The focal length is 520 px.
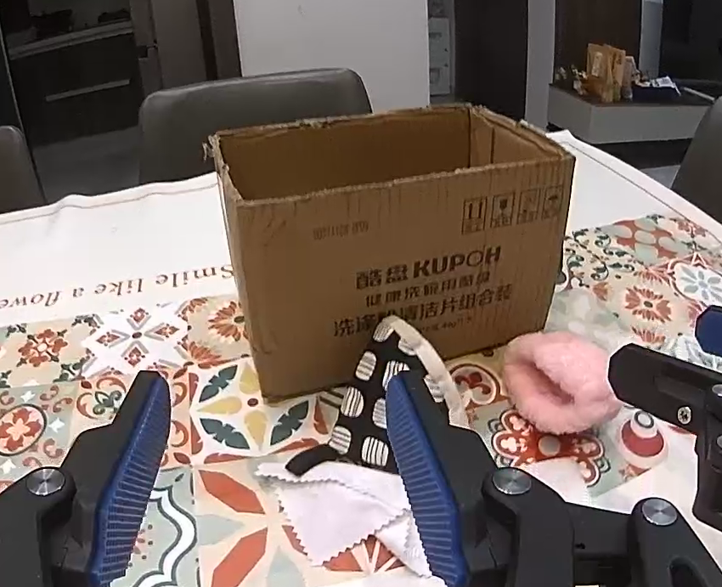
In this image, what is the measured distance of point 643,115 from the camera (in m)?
2.32

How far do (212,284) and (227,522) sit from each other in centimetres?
25.8

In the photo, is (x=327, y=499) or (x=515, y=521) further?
(x=327, y=499)

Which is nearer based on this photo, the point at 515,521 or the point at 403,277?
the point at 515,521

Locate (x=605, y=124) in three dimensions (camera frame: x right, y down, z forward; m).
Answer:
(1.233, -0.791, 2.287)

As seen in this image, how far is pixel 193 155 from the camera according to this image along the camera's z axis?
2.439 ft

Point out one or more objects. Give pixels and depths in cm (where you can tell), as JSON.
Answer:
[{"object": "black-and-white patterned pouch", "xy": [374, 403]}, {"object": "scalloped white cloth", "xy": [344, 510], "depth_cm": 28.2}, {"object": "open cardboard box", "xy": [395, 251], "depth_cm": 31.8}]

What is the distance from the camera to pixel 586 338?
1.353 ft

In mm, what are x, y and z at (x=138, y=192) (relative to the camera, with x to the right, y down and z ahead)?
(-304, -138, 664)

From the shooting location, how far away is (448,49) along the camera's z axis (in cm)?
350.4

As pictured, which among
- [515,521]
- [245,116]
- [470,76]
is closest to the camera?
[515,521]

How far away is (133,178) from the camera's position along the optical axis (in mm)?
2424

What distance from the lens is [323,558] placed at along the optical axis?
26.4 cm

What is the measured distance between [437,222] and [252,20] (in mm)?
1280

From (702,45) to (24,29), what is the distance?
14.772ft

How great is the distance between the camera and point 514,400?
1.140 ft

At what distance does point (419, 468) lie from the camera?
100mm

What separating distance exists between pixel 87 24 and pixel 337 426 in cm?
363.0
